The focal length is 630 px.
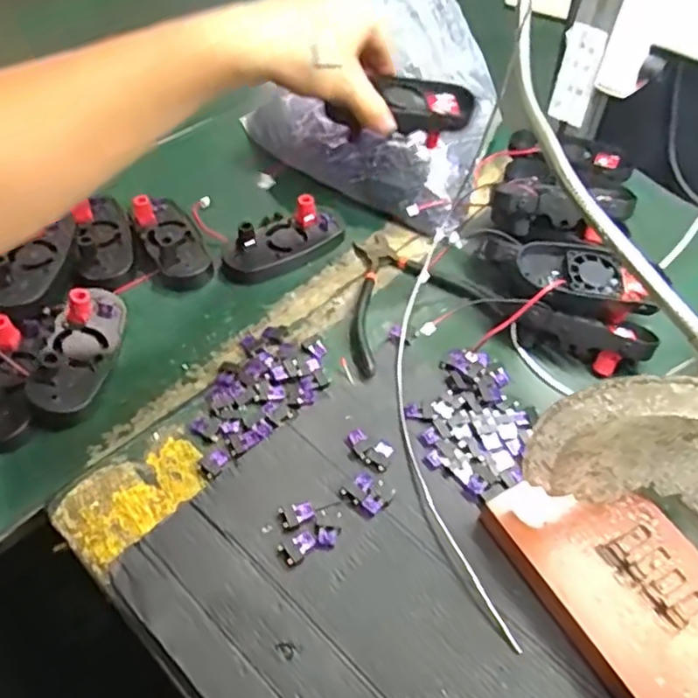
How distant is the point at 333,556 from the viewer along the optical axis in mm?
386

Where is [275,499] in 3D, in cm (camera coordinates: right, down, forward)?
(-4.7, 9.7, 40.8)

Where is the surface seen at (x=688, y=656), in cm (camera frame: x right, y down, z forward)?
(18.0, 16.3, 33.6)

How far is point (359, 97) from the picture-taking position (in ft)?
1.411

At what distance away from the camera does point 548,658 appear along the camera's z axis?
0.353 meters

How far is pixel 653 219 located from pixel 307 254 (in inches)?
12.49

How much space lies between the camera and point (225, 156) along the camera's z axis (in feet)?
2.166

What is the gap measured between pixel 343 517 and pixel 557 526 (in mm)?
132

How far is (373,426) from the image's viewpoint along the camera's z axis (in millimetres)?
442

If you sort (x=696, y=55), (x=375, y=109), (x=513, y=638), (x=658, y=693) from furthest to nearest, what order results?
(x=696, y=55)
(x=375, y=109)
(x=513, y=638)
(x=658, y=693)

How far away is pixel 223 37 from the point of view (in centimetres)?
36.3

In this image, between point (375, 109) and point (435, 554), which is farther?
point (375, 109)

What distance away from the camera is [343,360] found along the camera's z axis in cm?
48.0

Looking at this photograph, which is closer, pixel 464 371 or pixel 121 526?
pixel 121 526

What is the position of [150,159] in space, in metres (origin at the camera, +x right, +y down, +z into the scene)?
(-0.199, -0.190, 0.637)

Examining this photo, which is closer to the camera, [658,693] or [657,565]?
[658,693]

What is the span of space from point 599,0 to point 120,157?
1.402ft

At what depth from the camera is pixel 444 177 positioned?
0.561 m

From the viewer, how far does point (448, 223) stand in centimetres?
56.7

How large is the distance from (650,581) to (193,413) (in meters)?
0.310

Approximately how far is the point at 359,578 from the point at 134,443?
0.591 feet

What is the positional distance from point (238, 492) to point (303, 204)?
265 mm

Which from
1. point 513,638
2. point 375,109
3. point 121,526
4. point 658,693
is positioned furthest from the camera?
point 375,109
